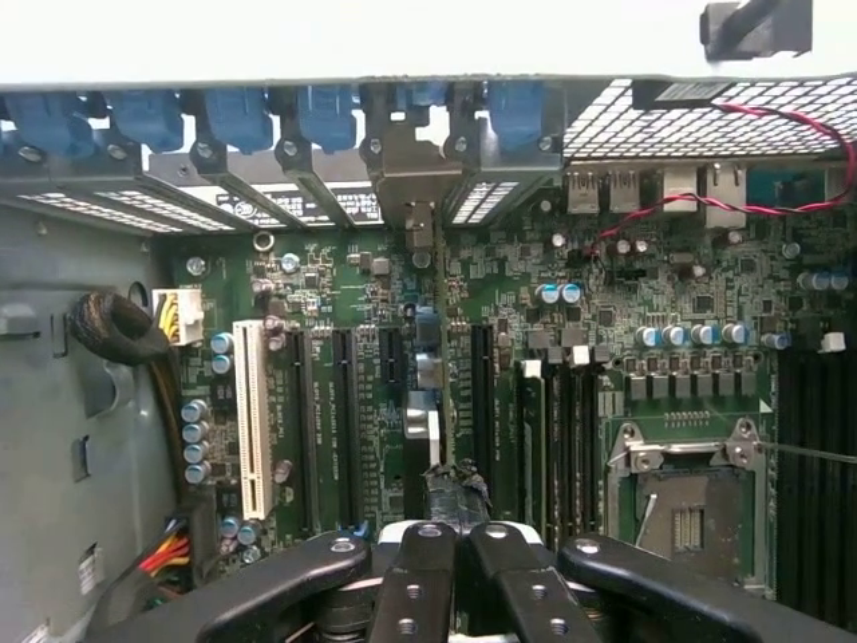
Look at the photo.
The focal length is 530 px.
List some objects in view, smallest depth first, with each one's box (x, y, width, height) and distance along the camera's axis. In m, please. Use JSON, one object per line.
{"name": "blue plastic clip", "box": [5, 92, 90, 66], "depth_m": 0.112}
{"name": "blue plastic clip", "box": [204, 88, 69, 66], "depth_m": 0.112}
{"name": "blue plastic clip", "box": [104, 90, 79, 63], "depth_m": 0.112}
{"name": "blue plastic clip", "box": [299, 86, 57, 68], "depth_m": 0.114}
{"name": "blue plastic clip", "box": [487, 80, 58, 71], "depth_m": 0.114}
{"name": "black cable bundle", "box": [70, 292, 100, 74], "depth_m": 0.175}
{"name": "white expansion slot", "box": [233, 320, 40, 200], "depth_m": 0.226}
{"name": "blue silver capacitor", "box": [210, 332, 24, 23], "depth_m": 0.229}
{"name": "blue silver capacitor", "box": [212, 355, 21, 20], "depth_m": 0.229}
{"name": "blue silver capacitor", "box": [182, 421, 27, 22], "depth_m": 0.230}
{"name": "blue silver capacitor", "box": [185, 461, 25, 24], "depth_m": 0.230}
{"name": "blue silver capacitor", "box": [181, 399, 28, 24], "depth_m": 0.231}
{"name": "blue silver capacitor", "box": [183, 441, 26, 24], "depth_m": 0.231}
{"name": "black memory slot", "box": [285, 332, 36, 201], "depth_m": 0.231}
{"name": "black memory slot", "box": [470, 324, 27, 166], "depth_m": 0.233}
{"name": "black memory slot", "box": [332, 330, 31, 198], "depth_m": 0.234}
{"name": "black memory slot", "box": [378, 328, 29, 59], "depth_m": 0.235}
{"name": "black memory slot", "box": [578, 366, 23, 166], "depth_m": 0.241}
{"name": "green motherboard", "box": [169, 188, 688, 407], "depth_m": 0.242}
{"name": "black memory slot", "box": [775, 350, 27, 258], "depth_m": 0.248}

